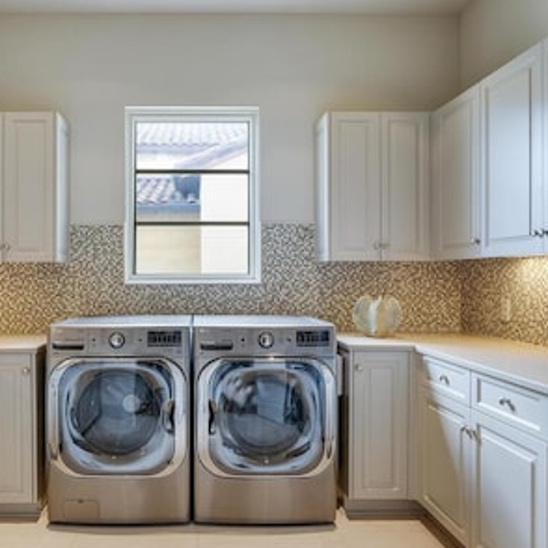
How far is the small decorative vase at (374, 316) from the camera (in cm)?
300.8
